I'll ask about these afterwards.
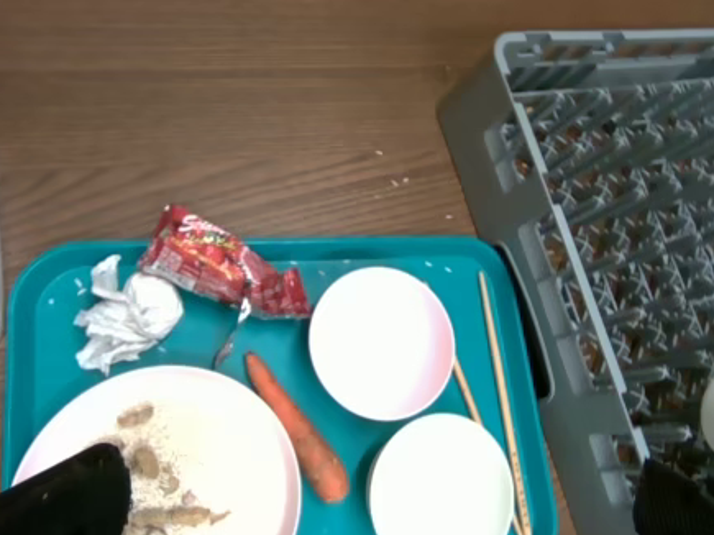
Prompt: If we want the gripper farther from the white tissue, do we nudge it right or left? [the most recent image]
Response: right

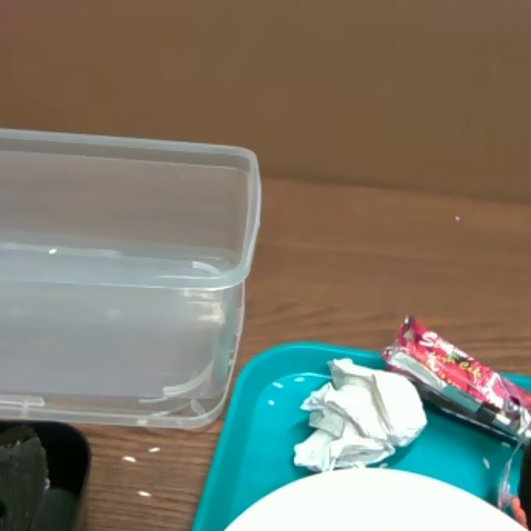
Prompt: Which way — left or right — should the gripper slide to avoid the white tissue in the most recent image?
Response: left

